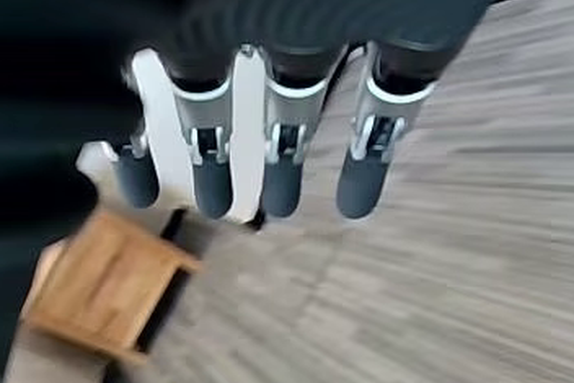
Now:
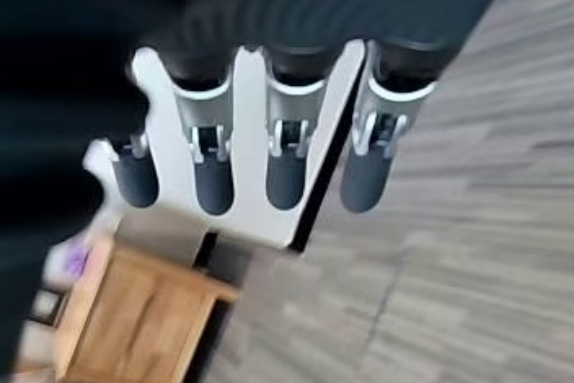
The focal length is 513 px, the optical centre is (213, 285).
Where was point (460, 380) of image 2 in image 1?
[371, 334]
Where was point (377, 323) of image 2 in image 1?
[314, 290]
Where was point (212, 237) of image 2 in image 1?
[180, 213]
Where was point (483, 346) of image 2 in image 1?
[392, 307]
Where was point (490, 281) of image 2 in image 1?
[405, 256]
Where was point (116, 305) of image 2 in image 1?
[85, 257]
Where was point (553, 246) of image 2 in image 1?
[455, 230]
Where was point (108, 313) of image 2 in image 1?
[77, 264]
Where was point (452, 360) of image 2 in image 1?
[367, 319]
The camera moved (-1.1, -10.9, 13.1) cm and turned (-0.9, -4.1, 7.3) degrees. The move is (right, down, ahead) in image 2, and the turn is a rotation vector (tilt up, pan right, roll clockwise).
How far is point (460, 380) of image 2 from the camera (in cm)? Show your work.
In image 1: (371, 334)
Lens distortion: small
Corrected for the turn = (371, 334) rotated by (0.9, 4.1, -7.3) degrees = (416, 304)
Disparity in y = 304 − 380 = -76 px
Pixels from centre = 304 − 285 = 19 px
Depth = (focal length × move down − pixels from centre × move ahead) / disparity = (513 × (-10.9) − 19 × 13.1) / (-76) = (-5591.7 − 248.9) / (-76) = -5840.6 / (-76) = 76.9 cm
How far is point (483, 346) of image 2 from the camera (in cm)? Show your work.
In image 1: (392, 307)
Lens distortion: small
Corrected for the turn = (392, 307) rotated by (0.9, 4.1, -7.3) degrees = (435, 274)
Disparity in y = 274 − 346 = -72 px
Pixels from centre = 274 − 285 = -11 px
Depth = (focal length × move down − pixels from centre × move ahead) / disparity = (513 × (-10.9) − (-11) × 13.1) / (-72) = (-5591.7 − (-144.1)) / (-72) = -5447.6 / (-72) = 75.7 cm
